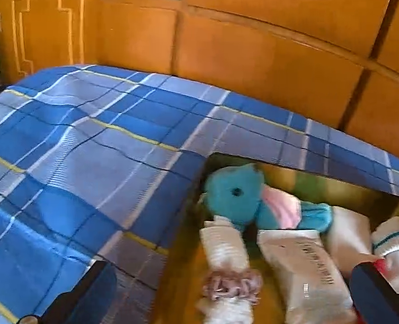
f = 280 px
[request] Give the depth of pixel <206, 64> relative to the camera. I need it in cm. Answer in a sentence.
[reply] The estimated depth of pixel <206, 64> from the camera is 56.8 cm.
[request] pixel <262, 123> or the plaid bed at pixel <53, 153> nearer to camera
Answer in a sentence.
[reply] Between pixel <262, 123> and the plaid bed at pixel <53, 153>, the one closer to the camera is the plaid bed at pixel <53, 153>.
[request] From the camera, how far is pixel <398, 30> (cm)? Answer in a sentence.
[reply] From where the picture was taken, pixel <398, 30> is about 36.8 cm away.
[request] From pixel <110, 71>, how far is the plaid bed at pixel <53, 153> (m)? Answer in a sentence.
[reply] The vector from pixel <110, 71> to the plaid bed at pixel <53, 153> has a length of 0.307 m.
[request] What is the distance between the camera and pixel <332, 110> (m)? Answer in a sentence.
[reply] Pixel <332, 110> appears at a camera distance of 0.512 m.
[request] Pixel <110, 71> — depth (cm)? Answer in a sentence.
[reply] The range from the camera to pixel <110, 71> is 59.7 cm.
